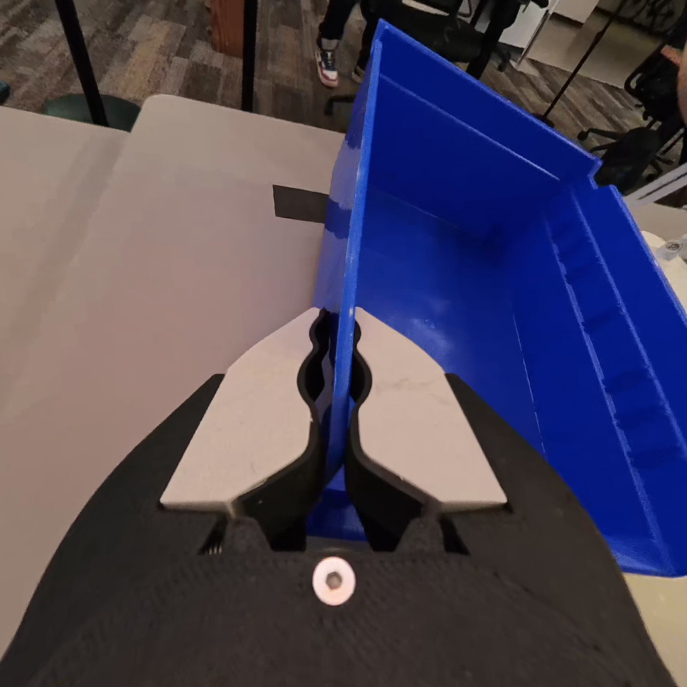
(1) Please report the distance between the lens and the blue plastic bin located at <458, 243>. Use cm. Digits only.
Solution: 32.4
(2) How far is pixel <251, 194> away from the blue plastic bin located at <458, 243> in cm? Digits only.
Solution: 20.4
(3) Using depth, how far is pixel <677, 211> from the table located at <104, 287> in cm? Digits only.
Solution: 82.6
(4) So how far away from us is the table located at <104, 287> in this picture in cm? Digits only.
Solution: 23.6
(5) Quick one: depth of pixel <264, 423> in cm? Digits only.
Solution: 7.8
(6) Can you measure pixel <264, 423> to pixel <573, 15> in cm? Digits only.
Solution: 599.4
